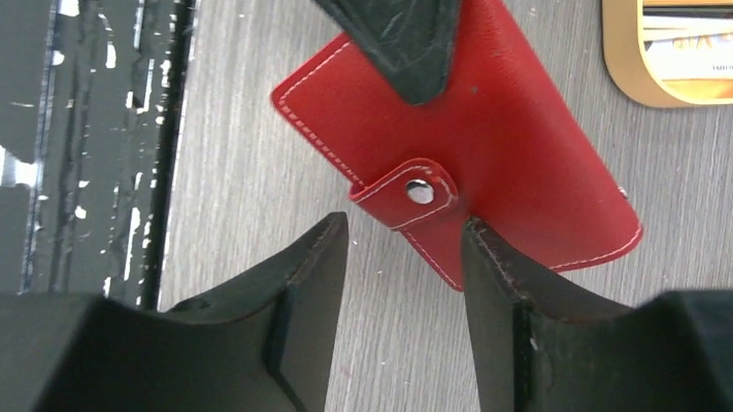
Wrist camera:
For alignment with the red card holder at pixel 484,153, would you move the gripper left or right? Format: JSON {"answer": "right"}
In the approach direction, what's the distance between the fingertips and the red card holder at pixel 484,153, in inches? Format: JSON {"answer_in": 0.3}
